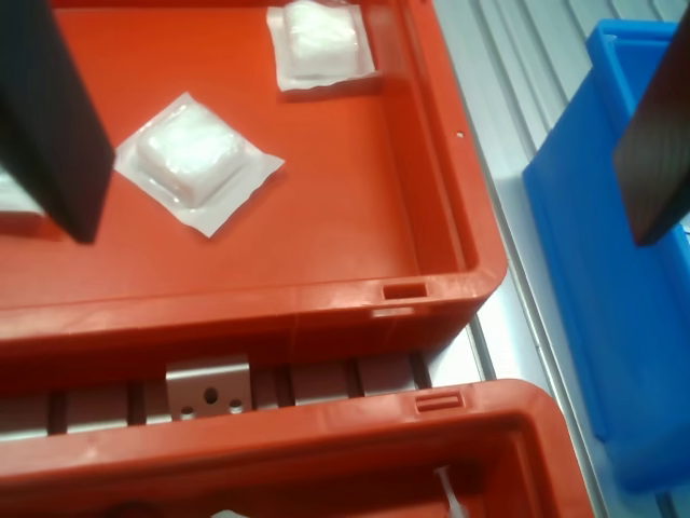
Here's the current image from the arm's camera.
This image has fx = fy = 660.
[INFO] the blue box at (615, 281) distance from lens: 35.8 cm
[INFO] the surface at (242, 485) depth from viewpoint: 32.6 cm
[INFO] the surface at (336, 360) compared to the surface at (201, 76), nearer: The surface at (336, 360)
